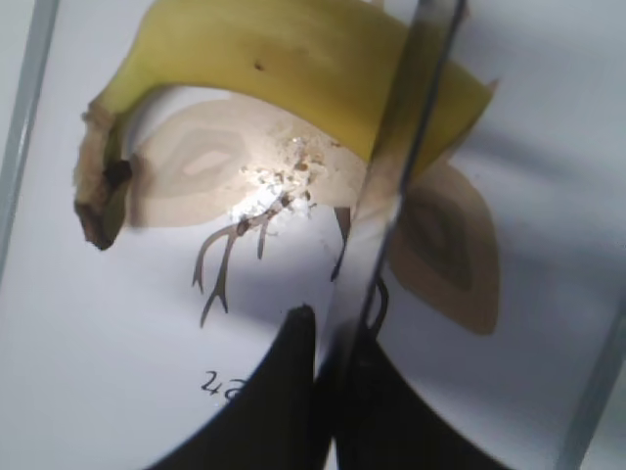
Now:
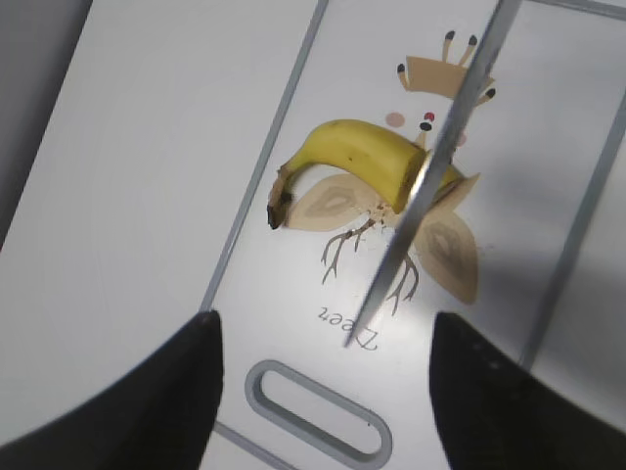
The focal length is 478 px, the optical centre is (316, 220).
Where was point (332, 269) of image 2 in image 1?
[216, 298]
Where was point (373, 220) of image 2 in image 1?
[289, 194]
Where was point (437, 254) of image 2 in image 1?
[421, 248]
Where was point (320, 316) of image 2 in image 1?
[205, 388]
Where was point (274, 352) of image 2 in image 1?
[129, 457]
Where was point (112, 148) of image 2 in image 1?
out of view
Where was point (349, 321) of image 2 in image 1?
hidden
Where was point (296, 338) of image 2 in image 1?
[168, 429]
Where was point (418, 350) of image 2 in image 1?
hidden
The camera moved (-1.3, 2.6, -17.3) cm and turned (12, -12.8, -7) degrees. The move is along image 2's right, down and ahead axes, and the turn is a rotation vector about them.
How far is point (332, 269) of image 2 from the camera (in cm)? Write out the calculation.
Same point in image 1: (216, 298)
Lens distortion: small
Without the rotation = (216, 298) rotated by (-12, 12.8, 7) degrees = (307, 396)
Parallax in y = 396 - 269 = 127 px
Pixels from centre = 396 - 220 = 176 px
Depth = (focal length * move down - pixels from centre * move ahead) / parallax = (478 * 2.6 - 176 * (-17.3)) / 127 = (1242.8 - (-3044.8)) / 127 = 4287.6 / 127 = 33.8 cm
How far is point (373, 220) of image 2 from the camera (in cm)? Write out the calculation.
Same point in image 1: (289, 194)
Lens distortion: small
Without the rotation = (289, 194) rotated by (-12, 12.8, 7) degrees = (394, 299)
Parallax in y = 299 - 220 = 79 px
Pixels from centre = 299 - 220 = 79 px
Depth = (focal length * move down - pixels from centre * move ahead) / parallax = (478 * 2.6 - 79 * (-17.3)) / 79 = (1242.8 - (-1366.7)) / 79 = 2609.5 / 79 = 33.0 cm
